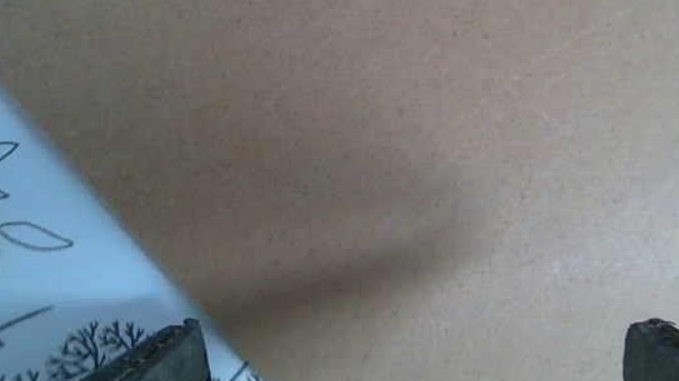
- Does the cardboard sheet seen at (499, 99) lie on the left-hand or right-hand side of the gripper?
- right
- Is the gripper going to be short of the cardboard sheet seen at (499, 99) even after moving 0.8 inches in the direction it points? Answer yes or no.
- yes
- To aim straight at the cardboard sheet seen at (499, 99), how far up or down in the tool frame should the gripper travel? Report lengths in inches.
- up: 1.2 inches
